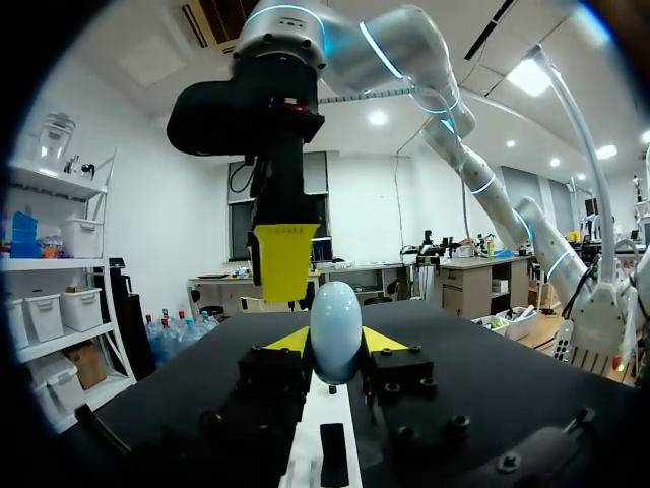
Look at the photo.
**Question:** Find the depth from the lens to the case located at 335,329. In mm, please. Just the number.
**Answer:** 86

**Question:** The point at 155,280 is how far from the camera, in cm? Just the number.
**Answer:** 160.2

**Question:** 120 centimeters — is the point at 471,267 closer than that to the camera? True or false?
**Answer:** False.

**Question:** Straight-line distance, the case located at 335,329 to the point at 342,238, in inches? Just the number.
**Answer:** 113.9

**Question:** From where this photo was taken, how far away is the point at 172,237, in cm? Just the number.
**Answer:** 194.5

